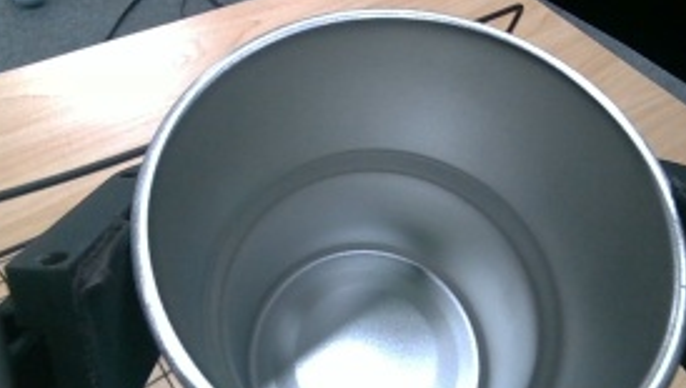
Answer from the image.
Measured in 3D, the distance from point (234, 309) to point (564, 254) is 6.2 centimeters.
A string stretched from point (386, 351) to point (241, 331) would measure 3.1 centimeters.
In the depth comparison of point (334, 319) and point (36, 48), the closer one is point (334, 319).
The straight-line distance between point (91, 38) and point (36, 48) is 12.5 centimeters.
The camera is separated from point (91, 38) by 139.2 centimeters.
